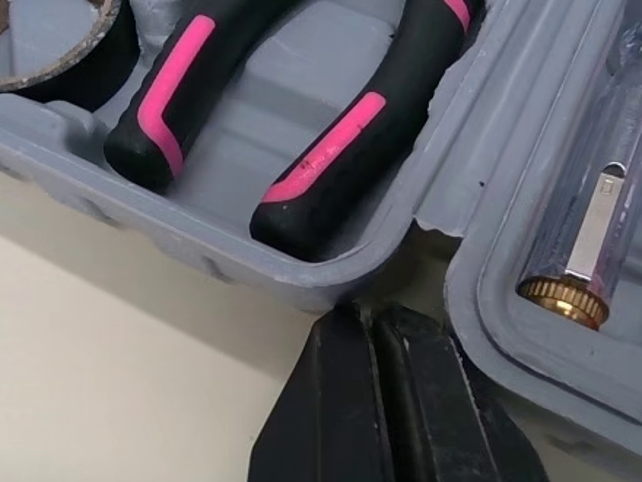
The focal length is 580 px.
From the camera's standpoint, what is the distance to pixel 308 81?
0.117 meters

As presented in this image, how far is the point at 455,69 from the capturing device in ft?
0.342

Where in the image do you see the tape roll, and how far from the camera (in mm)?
[40,76], 109 mm

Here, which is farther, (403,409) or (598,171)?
(598,171)

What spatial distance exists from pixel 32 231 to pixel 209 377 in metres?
0.048

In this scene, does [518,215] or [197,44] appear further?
[197,44]

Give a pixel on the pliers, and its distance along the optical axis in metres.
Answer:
(352, 133), 0.096 metres

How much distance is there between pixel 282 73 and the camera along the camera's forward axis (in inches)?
4.66

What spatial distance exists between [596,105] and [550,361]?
5.2 centimetres

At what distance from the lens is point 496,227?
8.5 cm

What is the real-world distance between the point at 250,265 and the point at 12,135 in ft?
0.156

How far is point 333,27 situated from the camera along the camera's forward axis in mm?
123

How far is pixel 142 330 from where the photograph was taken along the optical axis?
0.103 metres

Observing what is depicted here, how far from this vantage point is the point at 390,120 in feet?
0.324

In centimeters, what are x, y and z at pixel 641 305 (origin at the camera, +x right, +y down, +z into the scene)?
(5.3, 1.1, 9.5)

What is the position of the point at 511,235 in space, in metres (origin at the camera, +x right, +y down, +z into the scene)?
(0.028, -0.001, 0.084)

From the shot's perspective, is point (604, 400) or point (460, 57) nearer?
point (604, 400)

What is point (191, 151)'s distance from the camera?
0.113 metres

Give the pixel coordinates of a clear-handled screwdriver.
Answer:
[622, 159]

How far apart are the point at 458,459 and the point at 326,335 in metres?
0.030
